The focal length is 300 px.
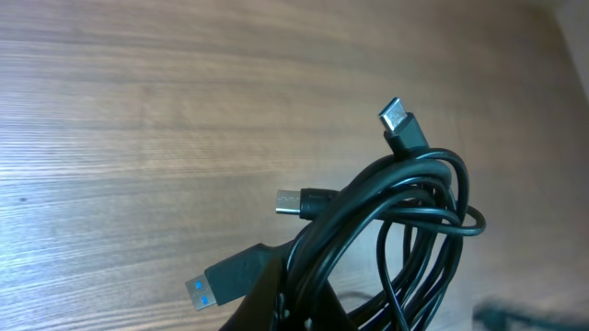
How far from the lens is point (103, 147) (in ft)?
0.946

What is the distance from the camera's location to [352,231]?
8.5 centimetres

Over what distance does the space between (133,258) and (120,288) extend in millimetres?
27

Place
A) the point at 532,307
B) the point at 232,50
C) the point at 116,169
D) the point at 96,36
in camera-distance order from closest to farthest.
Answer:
the point at 116,169 < the point at 96,36 < the point at 232,50 < the point at 532,307

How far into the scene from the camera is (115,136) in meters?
0.295

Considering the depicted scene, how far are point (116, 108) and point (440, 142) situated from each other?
449mm

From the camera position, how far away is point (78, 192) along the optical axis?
0.271m

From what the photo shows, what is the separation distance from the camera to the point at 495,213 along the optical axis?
1.585 ft

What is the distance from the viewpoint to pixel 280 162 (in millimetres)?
358

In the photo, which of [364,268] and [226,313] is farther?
[364,268]

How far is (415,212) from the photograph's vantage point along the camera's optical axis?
9.8 centimetres

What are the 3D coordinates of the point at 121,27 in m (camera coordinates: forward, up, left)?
(0.325, 0.153, 0.190)

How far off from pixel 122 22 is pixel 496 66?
2.153 feet

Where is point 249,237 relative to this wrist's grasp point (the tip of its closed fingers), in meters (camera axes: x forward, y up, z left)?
(0.226, -0.043, 0.048)

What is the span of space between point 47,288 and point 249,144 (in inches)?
8.82

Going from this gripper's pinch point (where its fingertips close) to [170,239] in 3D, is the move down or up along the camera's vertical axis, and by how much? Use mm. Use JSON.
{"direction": "down", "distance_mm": 38}

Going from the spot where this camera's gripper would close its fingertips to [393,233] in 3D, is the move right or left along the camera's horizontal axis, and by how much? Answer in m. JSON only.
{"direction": "right", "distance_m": 0.131}

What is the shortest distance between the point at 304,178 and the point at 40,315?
10.72 inches

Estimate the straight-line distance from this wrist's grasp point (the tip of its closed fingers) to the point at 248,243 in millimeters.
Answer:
234

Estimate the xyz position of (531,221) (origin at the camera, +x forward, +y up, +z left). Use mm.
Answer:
(515, -95, -412)

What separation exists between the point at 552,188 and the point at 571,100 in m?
0.272

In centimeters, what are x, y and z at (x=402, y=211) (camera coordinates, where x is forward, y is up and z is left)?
(9.7, -1.5, -3.5)

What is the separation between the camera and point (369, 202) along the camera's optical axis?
9.1cm

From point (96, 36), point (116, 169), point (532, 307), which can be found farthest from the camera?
point (532, 307)

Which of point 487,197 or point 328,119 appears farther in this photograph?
point 487,197

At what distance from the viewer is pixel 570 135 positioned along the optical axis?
0.640 m

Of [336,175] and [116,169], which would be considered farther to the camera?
[336,175]
